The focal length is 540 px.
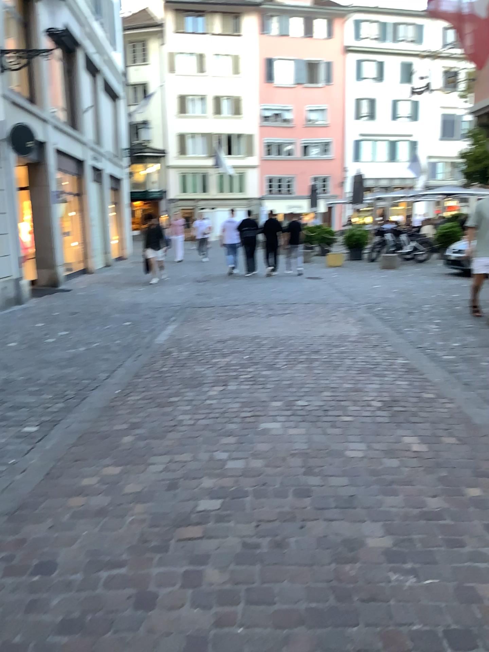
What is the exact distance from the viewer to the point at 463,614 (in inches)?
69.7

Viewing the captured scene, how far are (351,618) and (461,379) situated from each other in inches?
120

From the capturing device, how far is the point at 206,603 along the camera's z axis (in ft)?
6.03

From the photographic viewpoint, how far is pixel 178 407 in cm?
389

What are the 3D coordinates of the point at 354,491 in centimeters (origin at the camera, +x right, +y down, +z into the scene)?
(52, 82, 257)

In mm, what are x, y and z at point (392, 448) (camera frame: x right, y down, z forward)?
(840, 731, 3066)

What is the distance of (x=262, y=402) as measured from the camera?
12.8ft

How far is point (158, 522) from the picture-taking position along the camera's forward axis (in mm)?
2367

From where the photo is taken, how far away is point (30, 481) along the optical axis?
2.88 meters

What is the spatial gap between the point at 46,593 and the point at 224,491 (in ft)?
3.04

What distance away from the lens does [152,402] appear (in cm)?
404

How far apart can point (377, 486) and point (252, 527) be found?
2.27ft

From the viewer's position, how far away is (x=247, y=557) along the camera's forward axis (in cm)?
208

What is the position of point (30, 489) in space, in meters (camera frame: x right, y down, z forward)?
(-1.10, 0.88, 2.79)

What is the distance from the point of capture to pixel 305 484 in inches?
105

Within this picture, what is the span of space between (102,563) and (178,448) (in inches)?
43.3

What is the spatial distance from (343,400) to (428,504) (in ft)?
4.88
